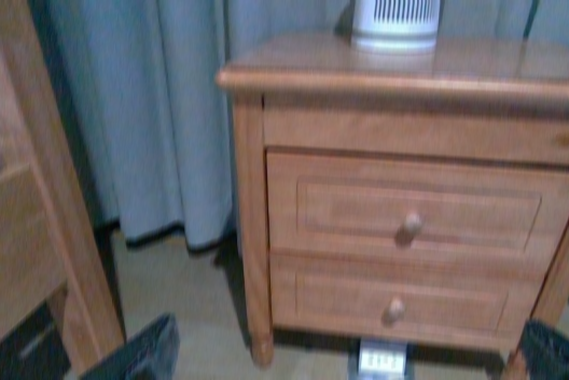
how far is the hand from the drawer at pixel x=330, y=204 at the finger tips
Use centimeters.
43.4
